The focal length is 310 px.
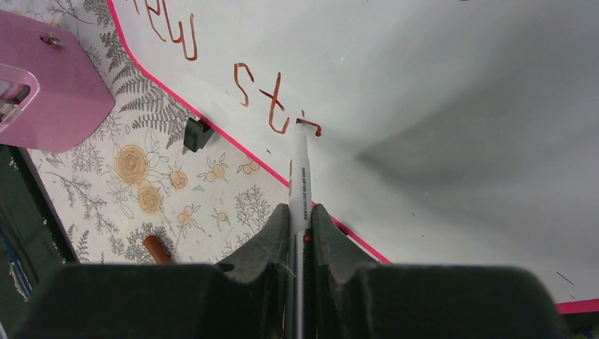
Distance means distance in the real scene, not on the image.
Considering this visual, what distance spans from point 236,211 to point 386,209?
0.147m

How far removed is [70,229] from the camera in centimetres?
33.1

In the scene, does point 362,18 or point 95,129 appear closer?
point 362,18

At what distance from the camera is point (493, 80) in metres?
0.103

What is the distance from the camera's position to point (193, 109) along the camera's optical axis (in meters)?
0.261

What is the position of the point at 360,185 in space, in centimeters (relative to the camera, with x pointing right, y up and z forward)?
(3.6, -0.8, 18.9)

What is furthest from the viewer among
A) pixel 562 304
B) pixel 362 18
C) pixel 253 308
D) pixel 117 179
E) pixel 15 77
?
pixel 117 179

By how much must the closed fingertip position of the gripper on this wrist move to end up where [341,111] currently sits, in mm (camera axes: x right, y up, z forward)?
(21, 50, 8)

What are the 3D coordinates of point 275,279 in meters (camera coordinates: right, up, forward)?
(-0.007, -0.026, 0.073)

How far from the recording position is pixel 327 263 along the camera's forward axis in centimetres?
7.7

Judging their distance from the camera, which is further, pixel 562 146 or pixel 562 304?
pixel 562 304

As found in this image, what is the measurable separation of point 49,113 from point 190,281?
32.6 centimetres

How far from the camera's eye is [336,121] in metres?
0.164

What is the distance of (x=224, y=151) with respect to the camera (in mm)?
284

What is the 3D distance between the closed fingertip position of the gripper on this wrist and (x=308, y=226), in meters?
0.027

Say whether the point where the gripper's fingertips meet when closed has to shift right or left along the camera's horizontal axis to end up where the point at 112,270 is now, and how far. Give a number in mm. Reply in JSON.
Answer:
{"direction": "left", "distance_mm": 21}

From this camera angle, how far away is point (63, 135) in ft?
0.984

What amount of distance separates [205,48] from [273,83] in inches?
2.15

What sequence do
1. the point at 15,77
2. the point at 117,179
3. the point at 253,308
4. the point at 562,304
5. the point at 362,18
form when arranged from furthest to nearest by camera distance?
the point at 117,179 → the point at 15,77 → the point at 562,304 → the point at 362,18 → the point at 253,308

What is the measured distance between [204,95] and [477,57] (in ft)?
0.618

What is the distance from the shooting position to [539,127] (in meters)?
0.104

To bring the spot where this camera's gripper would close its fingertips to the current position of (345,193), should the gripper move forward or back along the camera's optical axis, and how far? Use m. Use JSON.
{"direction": "forward", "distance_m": 0.056}

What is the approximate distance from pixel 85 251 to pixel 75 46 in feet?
0.705

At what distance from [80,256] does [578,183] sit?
1.362 ft

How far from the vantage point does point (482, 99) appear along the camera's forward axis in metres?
0.110

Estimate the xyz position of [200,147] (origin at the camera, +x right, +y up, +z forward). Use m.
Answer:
(-0.090, 0.022, 0.270)

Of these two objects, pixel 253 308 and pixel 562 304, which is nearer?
pixel 253 308
